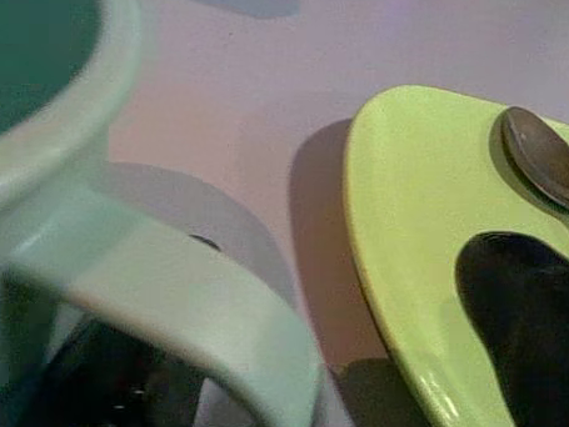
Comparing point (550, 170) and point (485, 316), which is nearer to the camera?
point (485, 316)

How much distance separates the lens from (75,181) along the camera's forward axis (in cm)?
6.4

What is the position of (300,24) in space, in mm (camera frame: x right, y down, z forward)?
(9, -101, 268)

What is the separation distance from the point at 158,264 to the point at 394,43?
0.252 meters

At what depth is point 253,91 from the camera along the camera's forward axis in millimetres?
209

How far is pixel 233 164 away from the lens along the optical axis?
172 millimetres

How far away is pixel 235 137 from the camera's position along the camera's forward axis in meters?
0.183

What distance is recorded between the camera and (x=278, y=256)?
0.147 m

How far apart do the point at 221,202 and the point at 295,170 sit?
3.3 centimetres

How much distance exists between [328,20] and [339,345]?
0.686ft

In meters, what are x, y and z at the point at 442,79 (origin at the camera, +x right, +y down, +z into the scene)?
(0.084, -0.071, 0.263)

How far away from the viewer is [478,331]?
9.2 centimetres

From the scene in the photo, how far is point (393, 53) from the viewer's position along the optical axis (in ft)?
0.891

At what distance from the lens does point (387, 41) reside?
281mm

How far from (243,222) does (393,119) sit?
7.2 centimetres

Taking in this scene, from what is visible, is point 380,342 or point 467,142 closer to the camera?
point 380,342

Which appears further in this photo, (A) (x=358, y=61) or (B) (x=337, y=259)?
(A) (x=358, y=61)

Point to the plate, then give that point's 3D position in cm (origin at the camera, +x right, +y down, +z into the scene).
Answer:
(434, 210), at (5.0, -0.1, 16.5)
